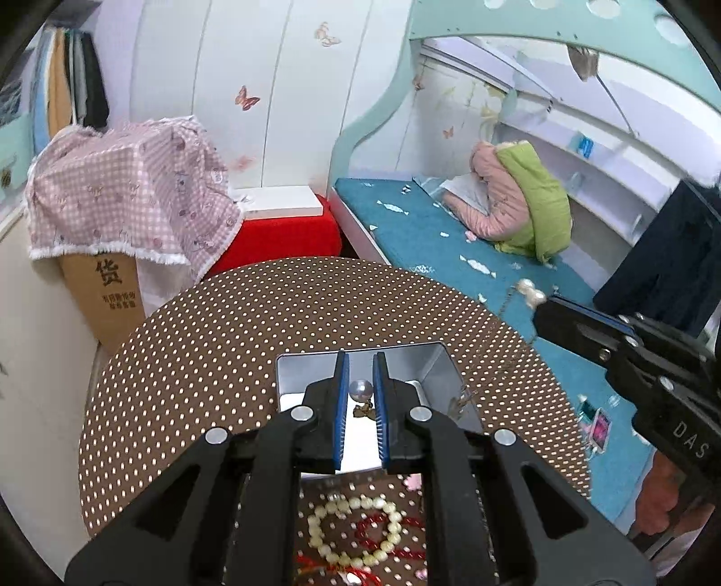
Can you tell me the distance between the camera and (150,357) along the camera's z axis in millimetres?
225

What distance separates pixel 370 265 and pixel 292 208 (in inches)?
36.26

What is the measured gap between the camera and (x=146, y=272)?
655mm

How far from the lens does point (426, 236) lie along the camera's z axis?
114.5 centimetres

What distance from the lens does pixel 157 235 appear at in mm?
575

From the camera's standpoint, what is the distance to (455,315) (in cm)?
36.7

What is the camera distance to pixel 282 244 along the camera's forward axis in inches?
48.91

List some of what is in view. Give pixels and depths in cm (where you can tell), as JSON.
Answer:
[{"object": "grey pearl", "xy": [361, 389], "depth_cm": 12.2}, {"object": "round dotted table", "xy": [271, 316], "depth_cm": 30.7}, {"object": "white bead bracelet", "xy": [352, 528]}, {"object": "open silver tin", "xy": [432, 365], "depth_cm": 24.2}]

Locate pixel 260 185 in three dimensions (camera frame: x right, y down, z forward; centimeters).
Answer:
(-53.6, -57.5, 135.3)

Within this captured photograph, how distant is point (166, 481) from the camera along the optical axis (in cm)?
4.4

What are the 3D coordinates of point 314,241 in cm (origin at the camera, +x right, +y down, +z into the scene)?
(-21.9, -23.8, 131.1)

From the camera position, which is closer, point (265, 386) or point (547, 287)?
point (265, 386)

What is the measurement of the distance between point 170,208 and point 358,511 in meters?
0.977

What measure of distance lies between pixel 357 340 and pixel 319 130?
1333 millimetres

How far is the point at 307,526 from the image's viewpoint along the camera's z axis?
15.0 cm

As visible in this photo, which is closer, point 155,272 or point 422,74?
point 155,272

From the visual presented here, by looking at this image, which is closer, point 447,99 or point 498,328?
point 498,328

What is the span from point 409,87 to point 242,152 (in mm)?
974
